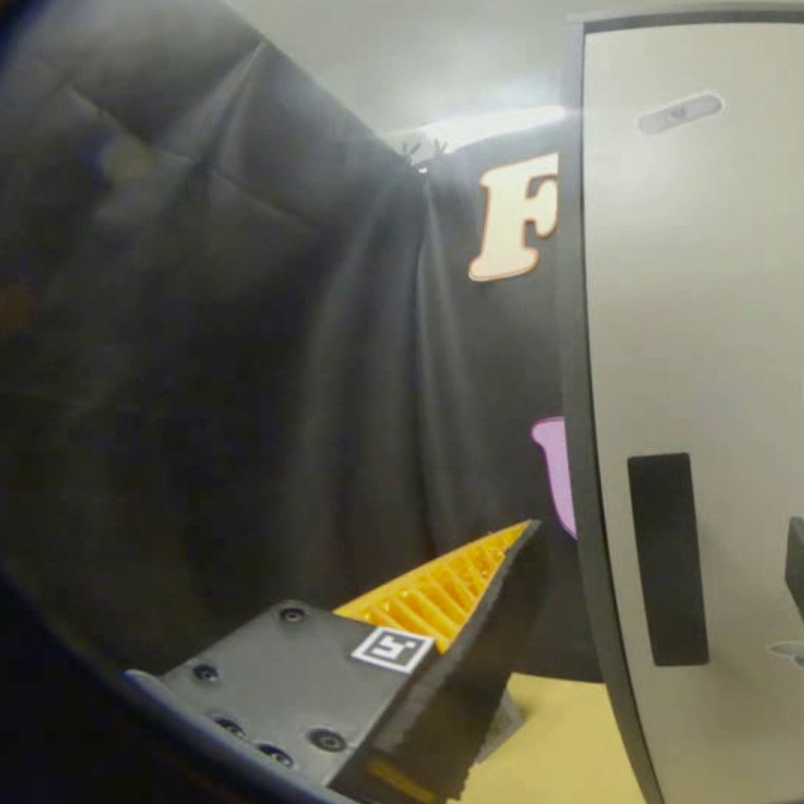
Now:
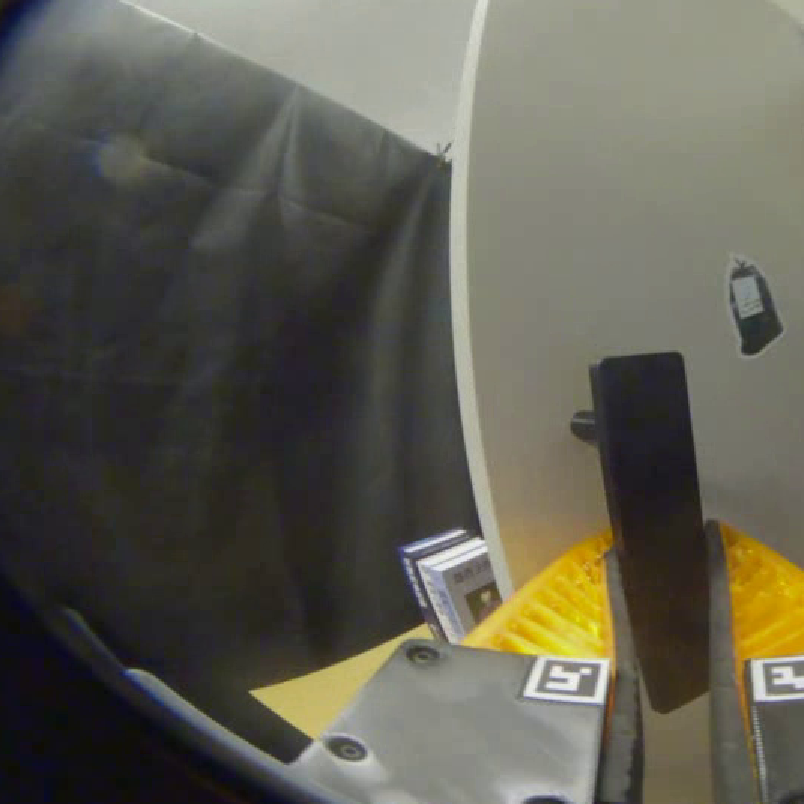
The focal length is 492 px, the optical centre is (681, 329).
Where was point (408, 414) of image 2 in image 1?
[348, 459]
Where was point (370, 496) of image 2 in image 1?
[308, 559]
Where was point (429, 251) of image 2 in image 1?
[380, 265]
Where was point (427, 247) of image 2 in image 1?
[379, 259]
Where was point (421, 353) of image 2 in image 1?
[364, 387]
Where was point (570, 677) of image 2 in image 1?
on the gripper
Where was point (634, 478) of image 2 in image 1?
moved
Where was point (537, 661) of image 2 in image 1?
on the gripper
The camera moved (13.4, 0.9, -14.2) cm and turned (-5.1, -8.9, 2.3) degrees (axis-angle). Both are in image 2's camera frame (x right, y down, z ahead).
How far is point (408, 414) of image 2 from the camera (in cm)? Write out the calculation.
Same point in image 1: (348, 459)
Lens distortion: too large to triangulate
Depth by eye ≈ 95.5 cm
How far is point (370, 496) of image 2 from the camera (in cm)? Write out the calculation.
Same point in image 1: (308, 559)
Lens distortion: too large to triangulate
Depth by eye ≈ 79.0 cm
